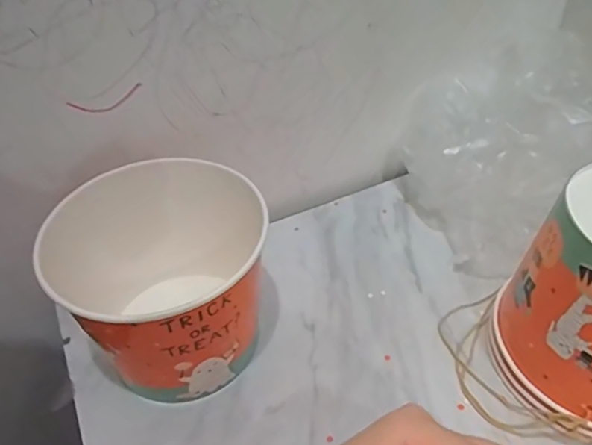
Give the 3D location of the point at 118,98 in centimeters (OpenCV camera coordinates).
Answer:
(-14.6, -10.2, 43.4)

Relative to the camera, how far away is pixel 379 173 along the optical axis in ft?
2.005

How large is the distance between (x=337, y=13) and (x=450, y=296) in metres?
0.278

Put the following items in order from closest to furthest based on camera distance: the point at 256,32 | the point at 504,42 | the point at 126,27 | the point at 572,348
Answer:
the point at 572,348, the point at 126,27, the point at 256,32, the point at 504,42

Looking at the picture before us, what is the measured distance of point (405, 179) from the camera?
61.6 cm

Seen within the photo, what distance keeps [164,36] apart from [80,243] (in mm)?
188

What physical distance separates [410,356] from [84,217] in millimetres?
300

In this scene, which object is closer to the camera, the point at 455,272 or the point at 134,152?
the point at 134,152

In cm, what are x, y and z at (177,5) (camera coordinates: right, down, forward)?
(-9.2, -16.9, 41.1)

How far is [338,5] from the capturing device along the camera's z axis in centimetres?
46.6

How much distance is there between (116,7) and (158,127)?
10.3cm

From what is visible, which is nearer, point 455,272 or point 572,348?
point 572,348

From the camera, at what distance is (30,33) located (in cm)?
37.4

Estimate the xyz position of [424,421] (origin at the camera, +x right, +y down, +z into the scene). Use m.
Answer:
(0.054, 0.083, 0.220)

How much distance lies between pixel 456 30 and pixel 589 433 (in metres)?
0.385

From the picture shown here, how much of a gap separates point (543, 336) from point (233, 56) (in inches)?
12.92

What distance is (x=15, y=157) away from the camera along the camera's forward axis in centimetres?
43.5

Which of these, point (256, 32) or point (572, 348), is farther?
point (256, 32)

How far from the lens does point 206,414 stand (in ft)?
1.376

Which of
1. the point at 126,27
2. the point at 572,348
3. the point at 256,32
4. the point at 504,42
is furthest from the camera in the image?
the point at 504,42

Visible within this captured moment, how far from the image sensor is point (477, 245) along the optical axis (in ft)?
1.628

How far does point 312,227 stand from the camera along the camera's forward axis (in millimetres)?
568

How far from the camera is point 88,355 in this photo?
0.476 m
